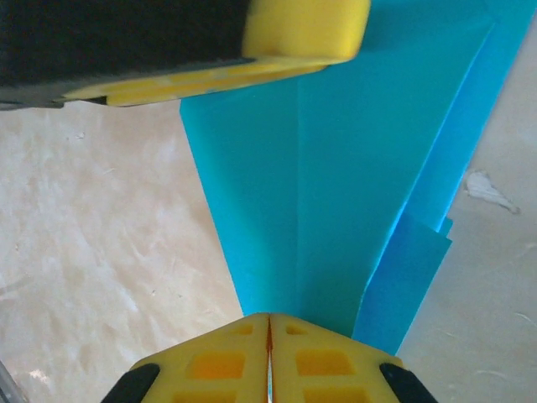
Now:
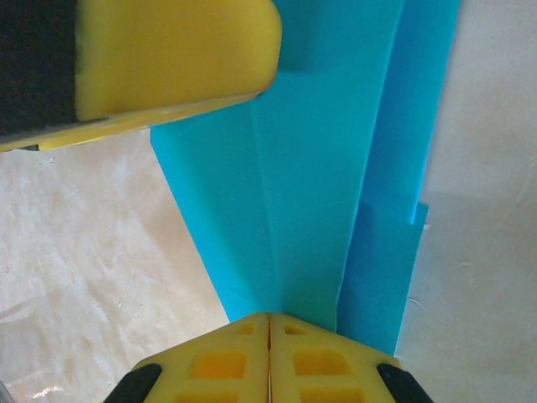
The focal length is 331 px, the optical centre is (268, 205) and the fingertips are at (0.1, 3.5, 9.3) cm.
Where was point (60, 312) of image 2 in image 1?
[80, 296]
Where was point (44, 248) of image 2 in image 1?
[65, 227]
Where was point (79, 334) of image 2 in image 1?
[100, 321]
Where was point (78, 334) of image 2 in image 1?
[99, 321]
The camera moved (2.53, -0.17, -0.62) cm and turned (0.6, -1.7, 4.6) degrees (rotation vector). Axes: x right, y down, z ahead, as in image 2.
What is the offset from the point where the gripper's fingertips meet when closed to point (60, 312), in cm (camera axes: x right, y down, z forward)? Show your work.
Match in image 1: (80, 296)
Lens distortion: small
With the camera's turn undone = (80, 296) rotated by (-0.6, 1.7, -4.6) degrees = (100, 312)
Shift in x = 100 - 60 = 40 px
Pixels from centre = 100 - 268 = -168 px
Depth = (focal length * move right - pixels from centre * move ahead) / shift = (331 * 2.53 - (-168) * (-0.62)) / 40 = (837.43 - 104.16) / 40 = 733.27 / 40 = 18.3 cm
Right of the camera = (x - centre x) * depth / focal length = (60 - 268) * 18.3 / 331 = -11.5 cm
Down from the camera = (y - centre y) * depth / focal length = (312 - 205) * 18.3 / 331 = 5.9 cm
Offset = (right, down, depth) - fingertips = (-11.5, 5.9, 18.3) - (0.1, 3.5, 9.3) = (-11.6, 2.4, 9.0) cm
Between the fingers? no
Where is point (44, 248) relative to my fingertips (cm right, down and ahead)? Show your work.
Match in image 1: (65, 227)
Lens distortion: small
With the camera's turn undone = (65, 227) rotated by (-0.6, 1.7, -4.6) degrees = (81, 246)
Shift in x = 81 - 44 = 37 px
Pixels from centre = 81 - 268 = -187 px
Depth = (focal length * move right - pixels from centre * move ahead) / shift = (331 * 2.53 - (-187) * (-0.62)) / 37 = (837.43 - 115.94) / 37 = 721.49 / 37 = 19.5 cm
Right of the camera ~ -13.4 cm
Down from the camera ~ 2.6 cm
Offset = (right, down, depth) - fingertips = (-13.4, 2.6, 19.5) - (0.1, 3.5, 9.3) = (-13.5, -0.9, 10.2) cm
Between the fingers? no
